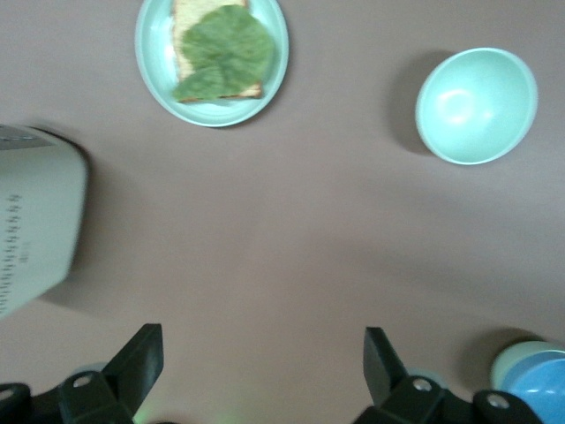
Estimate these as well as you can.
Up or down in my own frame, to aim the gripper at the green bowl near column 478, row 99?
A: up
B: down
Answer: A
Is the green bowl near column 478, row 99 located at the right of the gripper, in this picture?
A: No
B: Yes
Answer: B
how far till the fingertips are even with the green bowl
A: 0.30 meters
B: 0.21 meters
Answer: A
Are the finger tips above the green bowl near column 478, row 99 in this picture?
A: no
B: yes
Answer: A
